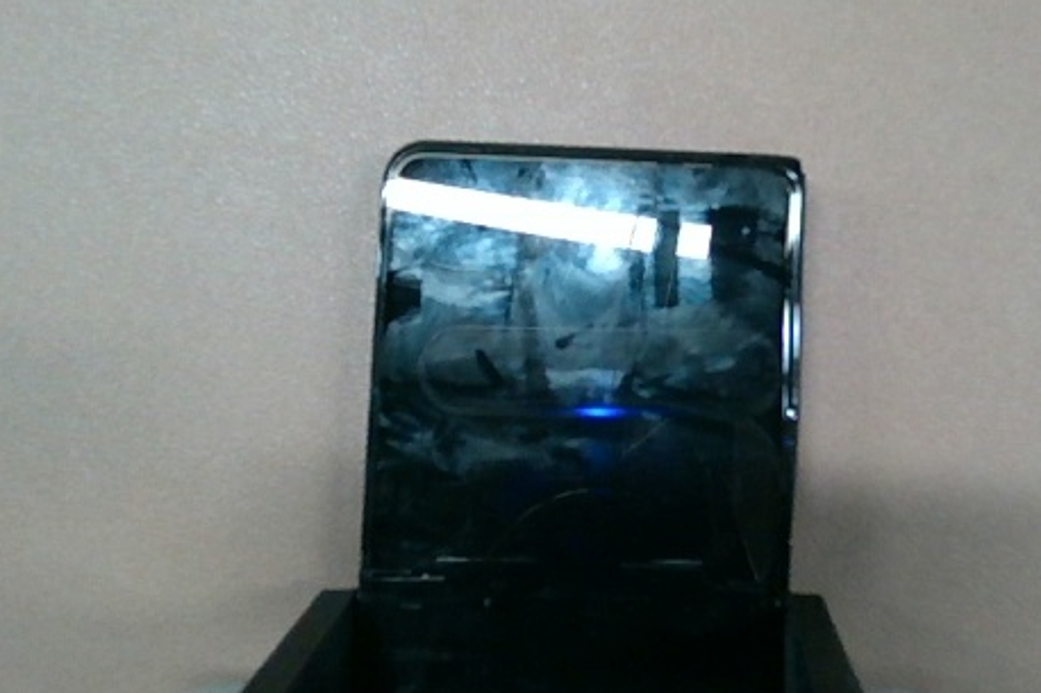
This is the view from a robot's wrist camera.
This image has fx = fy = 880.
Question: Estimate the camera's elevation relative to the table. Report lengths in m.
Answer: 0.159

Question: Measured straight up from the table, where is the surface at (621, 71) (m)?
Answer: 0.000

